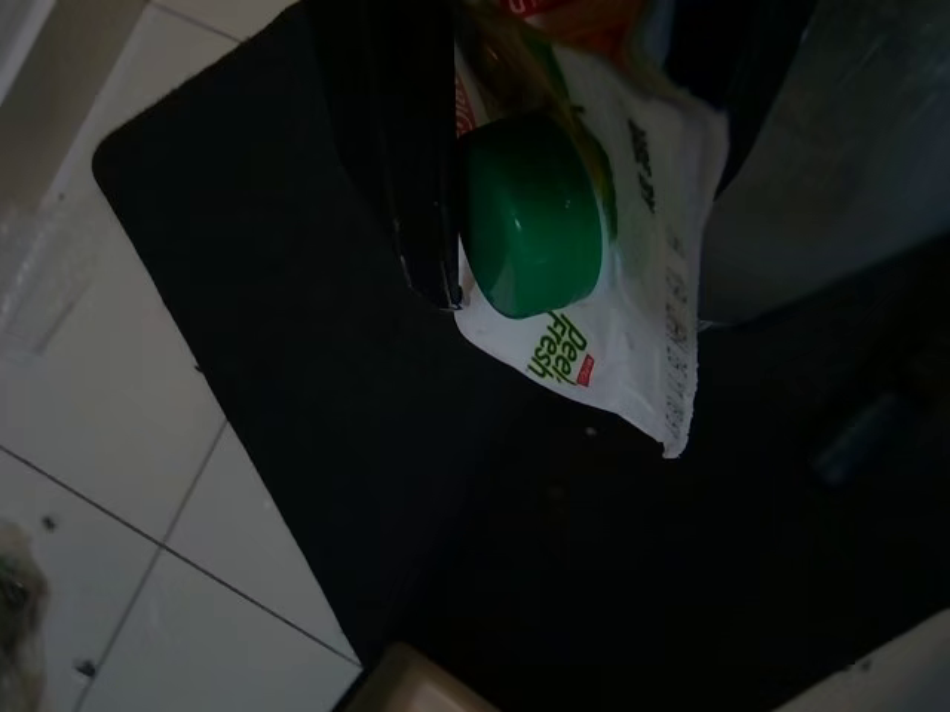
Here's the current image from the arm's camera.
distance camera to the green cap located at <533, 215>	7.2 cm
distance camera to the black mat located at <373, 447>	67.9 cm
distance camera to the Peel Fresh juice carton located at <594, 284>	8.3 cm
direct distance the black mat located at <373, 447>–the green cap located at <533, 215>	62.8 cm
